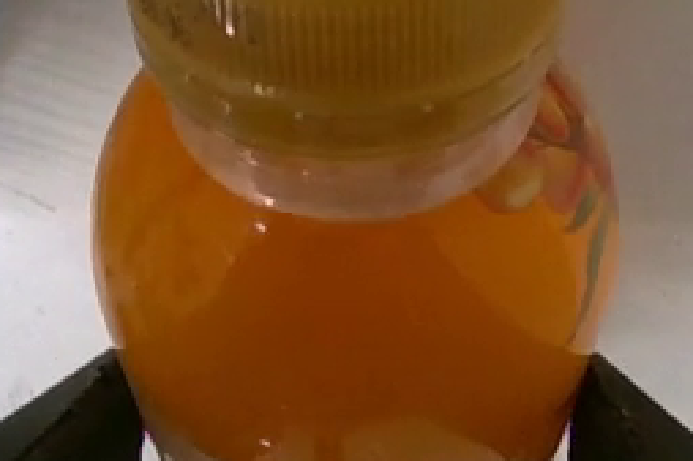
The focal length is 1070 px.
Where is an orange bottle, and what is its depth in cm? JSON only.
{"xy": [350, 265], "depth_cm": 10.6}
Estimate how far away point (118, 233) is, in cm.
12.0
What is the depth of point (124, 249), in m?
0.120
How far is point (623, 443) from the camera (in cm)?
11.1
